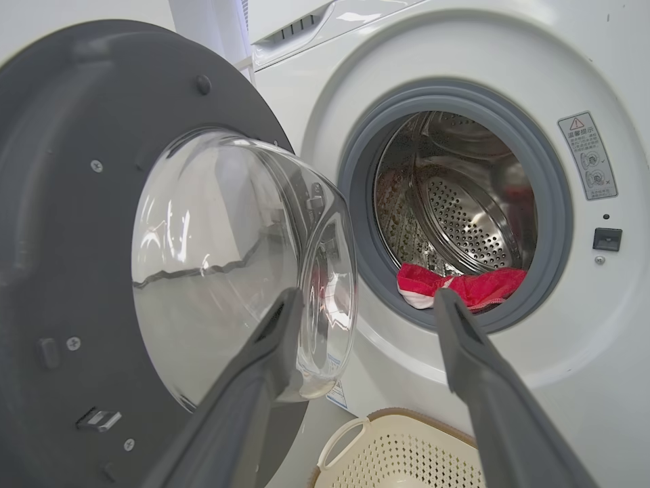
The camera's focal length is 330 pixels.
- Would you say the spot at x=126, y=145 or the spot at x=415, y=65 is farther from the camera? Tell me briefly.
- The spot at x=415, y=65, I'd say.
- I'd like the distance from the camera to the spot at x=182, y=211. Report lengths in centimetres. Tell me briefly.
- I'd estimate 23.7 centimeters.
- Which one is deeper in the image, the spot at x=183, y=127 or the spot at x=45, y=299? Tell me briefly.
- The more distant is the spot at x=183, y=127.
- The spot at x=441, y=190 or the spot at x=340, y=451: which one is nearer the camera? Tell me briefly.
- The spot at x=340, y=451 is closer to the camera.
- How much distance lies between the spot at x=415, y=65 and the spot at x=45, y=299, point to point (centimetres)? Tell me briefly.
- About 38.4 centimeters, straight-line.
